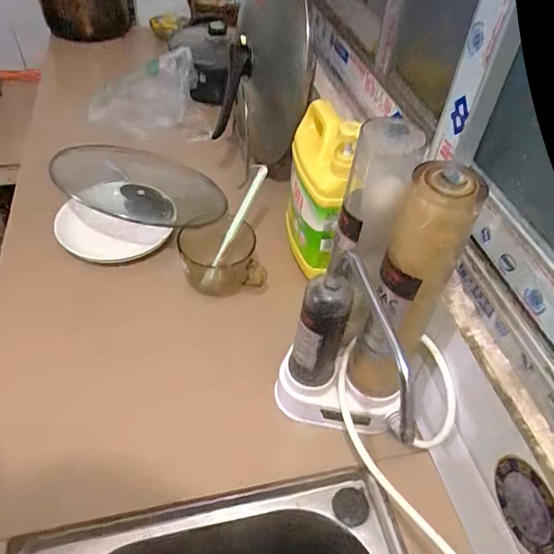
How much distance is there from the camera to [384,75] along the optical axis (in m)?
0.645

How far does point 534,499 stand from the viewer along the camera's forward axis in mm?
381

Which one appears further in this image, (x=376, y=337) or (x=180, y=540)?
(x=180, y=540)

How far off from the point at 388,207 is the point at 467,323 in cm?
13.4

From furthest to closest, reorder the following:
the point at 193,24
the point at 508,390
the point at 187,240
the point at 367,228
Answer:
the point at 193,24, the point at 187,240, the point at 367,228, the point at 508,390

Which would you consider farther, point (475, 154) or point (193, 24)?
point (193, 24)

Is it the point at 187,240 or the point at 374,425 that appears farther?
the point at 187,240

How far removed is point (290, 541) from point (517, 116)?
1.774 ft

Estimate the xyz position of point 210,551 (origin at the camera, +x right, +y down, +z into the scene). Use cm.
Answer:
(-8.3, 34.0, 59.4)

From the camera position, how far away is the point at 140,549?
57.9 cm

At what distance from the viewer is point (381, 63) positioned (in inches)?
24.73

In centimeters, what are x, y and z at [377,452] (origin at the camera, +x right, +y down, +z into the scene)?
(11.5, 20.1, 55.0)

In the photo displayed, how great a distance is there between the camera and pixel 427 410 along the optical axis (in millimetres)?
542

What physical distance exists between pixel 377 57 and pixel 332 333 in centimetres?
39.2

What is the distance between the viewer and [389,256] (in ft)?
1.329

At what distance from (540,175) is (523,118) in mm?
52

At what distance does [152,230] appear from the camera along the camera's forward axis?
28.83 inches

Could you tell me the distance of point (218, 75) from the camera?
1.019 meters

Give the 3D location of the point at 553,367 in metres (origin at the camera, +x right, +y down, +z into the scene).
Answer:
(0.229, 0.075, 0.397)

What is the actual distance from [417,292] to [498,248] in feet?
0.406

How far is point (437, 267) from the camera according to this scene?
0.379 m

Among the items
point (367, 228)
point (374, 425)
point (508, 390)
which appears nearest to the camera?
point (508, 390)

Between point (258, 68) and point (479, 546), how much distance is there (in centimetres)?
71.2
